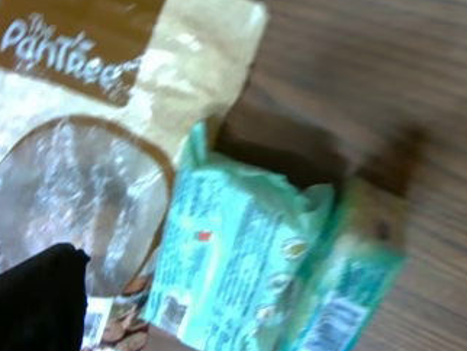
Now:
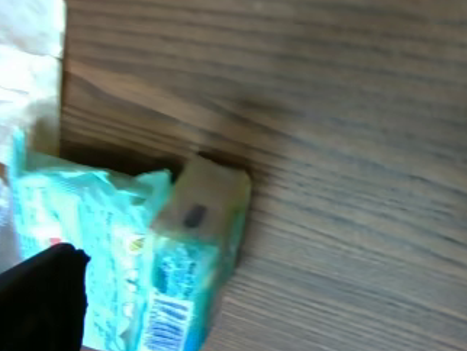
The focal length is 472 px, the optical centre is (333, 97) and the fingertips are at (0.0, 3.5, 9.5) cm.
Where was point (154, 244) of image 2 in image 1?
[350, 249]
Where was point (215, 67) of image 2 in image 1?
[396, 98]
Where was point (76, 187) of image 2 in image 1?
[250, 186]
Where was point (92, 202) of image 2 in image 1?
[264, 203]
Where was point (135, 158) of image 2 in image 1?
[298, 168]
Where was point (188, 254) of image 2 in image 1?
[382, 263]
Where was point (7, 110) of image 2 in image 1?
[190, 104]
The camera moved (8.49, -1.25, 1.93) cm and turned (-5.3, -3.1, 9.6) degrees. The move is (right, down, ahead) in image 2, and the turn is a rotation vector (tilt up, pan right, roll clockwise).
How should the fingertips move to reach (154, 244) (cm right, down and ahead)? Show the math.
Match in image 1: (350, 249)
Lens distortion: small
Corrected for the turn = (350, 249) rotated by (5.3, 3.1, -9.6) degrees = (396, 196)
Disparity in x = 396 - 154 = 242 px
Pixels from centre = 396 - 333 = 63 px
Depth = (focal length · move right - pixels from centre · move ahead) / disparity = (472 · 8.49 - 63 · 1.93) / 242 = (4007.28 - 121.59) / 242 = 3885.69 / 242 = 16.1 cm
Right of the camera = (x - centre x) · depth / focal length = (154 - 333) · 16.1 / 472 = -6.1 cm
Down from the camera = (y - centre y) · depth / focal length = (244 - 97) · 16.1 / 472 = 5.0 cm
Offset = (right, down, depth) - fingertips = (-6.1, 5.0, 16.1) - (0.0, 3.5, 9.5) = (-6.1, 1.5, 6.6) cm
Between the fingers? no
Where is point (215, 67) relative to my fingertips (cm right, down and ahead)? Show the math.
Match in image 1: (396, 98)
Lens distortion: small
Corrected for the turn = (396, 98) rotated by (5.3, 3.1, -9.6) degrees = (418, 41)
Disparity in x = 418 - 215 = 203 px
Pixels from centre = 418 - 333 = 85 px
Depth = (focal length · move right - pixels from centre · move ahead) / disparity = (472 · 8.49 - 85 · 1.93) / 203 = (4007.28 - 164.05) / 203 = 3843.23 / 203 = 18.9 cm
Right of the camera = (x - centre x) · depth / focal length = (215 - 333) · 18.9 / 472 = -4.7 cm
Down from the camera = (y - centre y) · depth / focal length = (67 - 97) · 18.9 / 472 = -1.2 cm
Offset = (right, down, depth) - fingertips = (-4.7, -1.2, 18.9) - (0.0, 3.5, 9.5) = (-4.7, -4.7, 9.4) cm
Between the fingers? no
